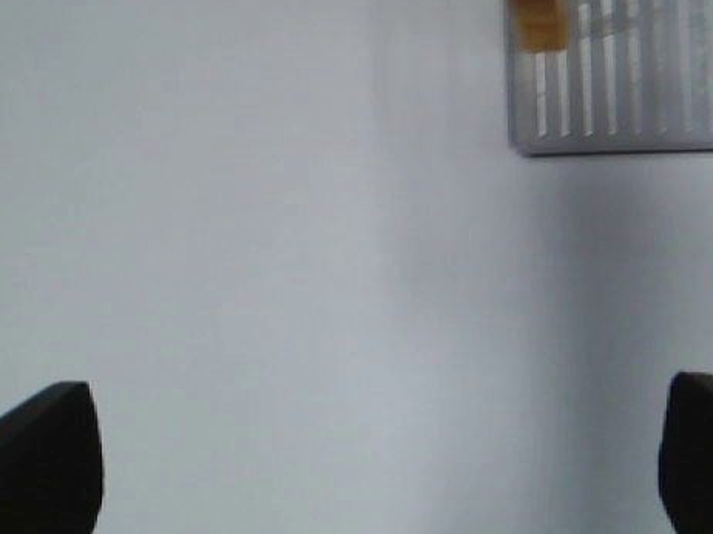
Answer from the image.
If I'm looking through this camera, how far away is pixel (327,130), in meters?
about 0.383 m
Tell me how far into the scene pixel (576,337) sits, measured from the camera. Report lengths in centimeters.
about 36.8 cm
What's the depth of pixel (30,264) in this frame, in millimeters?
about 412 mm
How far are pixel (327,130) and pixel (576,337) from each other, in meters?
about 0.160 m
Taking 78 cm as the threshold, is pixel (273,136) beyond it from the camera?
no
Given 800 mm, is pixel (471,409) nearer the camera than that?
yes
